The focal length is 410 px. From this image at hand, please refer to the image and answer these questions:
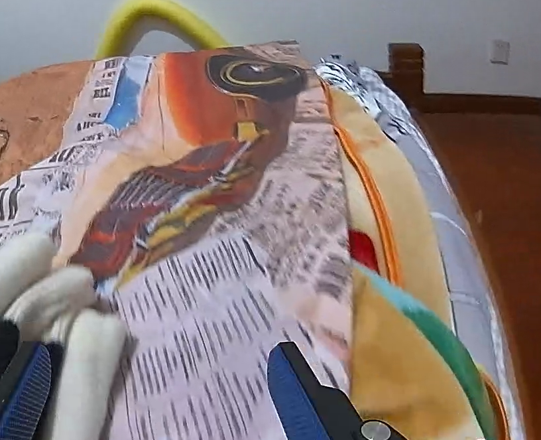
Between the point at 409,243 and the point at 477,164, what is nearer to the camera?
the point at 409,243

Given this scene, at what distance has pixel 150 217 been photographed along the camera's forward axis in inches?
11.66

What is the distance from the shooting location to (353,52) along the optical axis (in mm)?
1331

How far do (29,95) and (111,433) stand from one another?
633 millimetres

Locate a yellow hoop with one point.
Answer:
(155, 14)

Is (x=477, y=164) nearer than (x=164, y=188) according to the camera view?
No

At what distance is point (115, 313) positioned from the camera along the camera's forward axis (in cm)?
24.5

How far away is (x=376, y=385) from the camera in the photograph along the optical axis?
0.632ft

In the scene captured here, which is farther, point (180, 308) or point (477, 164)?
point (477, 164)

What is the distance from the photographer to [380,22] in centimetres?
125.2

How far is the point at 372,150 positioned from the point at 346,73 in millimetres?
209

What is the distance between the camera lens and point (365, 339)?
0.205 meters

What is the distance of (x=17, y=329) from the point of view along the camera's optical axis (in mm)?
168

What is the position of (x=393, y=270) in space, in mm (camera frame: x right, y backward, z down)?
(102, -325, 39)

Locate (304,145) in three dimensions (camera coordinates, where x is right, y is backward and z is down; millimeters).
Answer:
(35, -390, -71)

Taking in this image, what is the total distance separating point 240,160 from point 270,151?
0.032m

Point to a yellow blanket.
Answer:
[407,281]

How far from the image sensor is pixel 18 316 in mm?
174

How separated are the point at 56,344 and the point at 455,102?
156.7 cm

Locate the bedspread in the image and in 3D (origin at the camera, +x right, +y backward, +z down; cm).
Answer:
(221, 342), at (-2.5, -21.9, 6.7)
